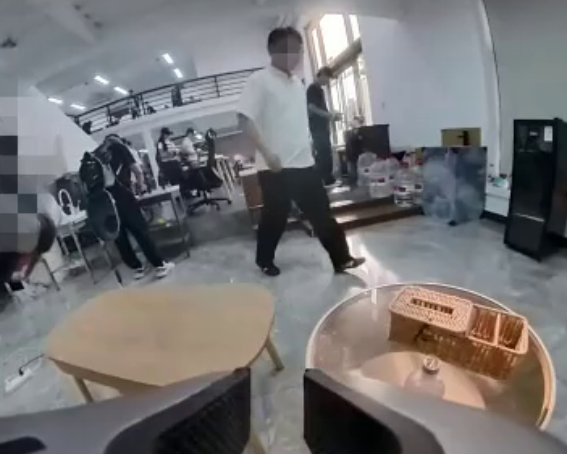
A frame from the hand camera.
Let me know the depth of the person at (289, 159). Report lengths in m. Digits only.
1.77
